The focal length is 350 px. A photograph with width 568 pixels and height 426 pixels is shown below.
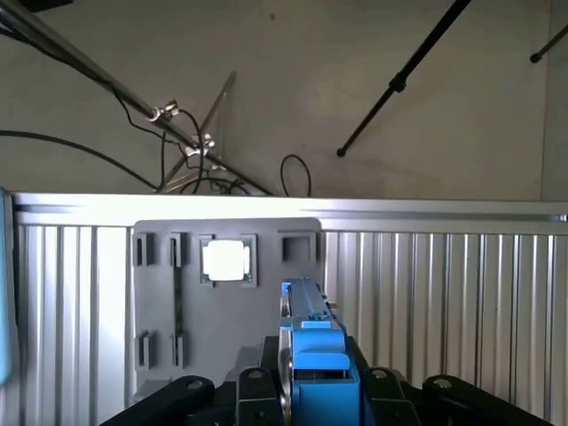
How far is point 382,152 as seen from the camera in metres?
1.244

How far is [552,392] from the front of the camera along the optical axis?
396 millimetres

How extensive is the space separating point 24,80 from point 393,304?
1.485 meters

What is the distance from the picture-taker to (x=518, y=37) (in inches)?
49.41

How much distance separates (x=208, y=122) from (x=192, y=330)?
66.8 cm

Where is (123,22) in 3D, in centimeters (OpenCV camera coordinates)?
(-57.5, -70.1, 124.5)

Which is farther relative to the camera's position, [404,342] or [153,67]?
[153,67]

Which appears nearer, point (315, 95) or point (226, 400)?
point (226, 400)

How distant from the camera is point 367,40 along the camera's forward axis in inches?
49.11

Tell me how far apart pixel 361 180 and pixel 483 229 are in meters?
0.857

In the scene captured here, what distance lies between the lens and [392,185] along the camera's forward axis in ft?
4.073

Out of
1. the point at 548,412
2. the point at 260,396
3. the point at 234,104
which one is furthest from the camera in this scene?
the point at 234,104

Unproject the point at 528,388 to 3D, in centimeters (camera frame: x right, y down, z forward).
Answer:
(28.1, 19.6, 39.6)

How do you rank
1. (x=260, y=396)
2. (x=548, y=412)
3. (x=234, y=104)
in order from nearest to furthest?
(x=260, y=396)
(x=548, y=412)
(x=234, y=104)

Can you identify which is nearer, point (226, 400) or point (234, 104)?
point (226, 400)

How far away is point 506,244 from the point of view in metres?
0.398

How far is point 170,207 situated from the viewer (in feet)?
1.289

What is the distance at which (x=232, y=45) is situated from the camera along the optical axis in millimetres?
1242

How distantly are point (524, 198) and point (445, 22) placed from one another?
0.905 metres

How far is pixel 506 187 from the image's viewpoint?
1.245 m

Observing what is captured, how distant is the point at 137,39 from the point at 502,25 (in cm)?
132.6

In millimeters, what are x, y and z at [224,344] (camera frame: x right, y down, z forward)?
(-65, 143, 389)

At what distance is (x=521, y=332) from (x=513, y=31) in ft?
4.287
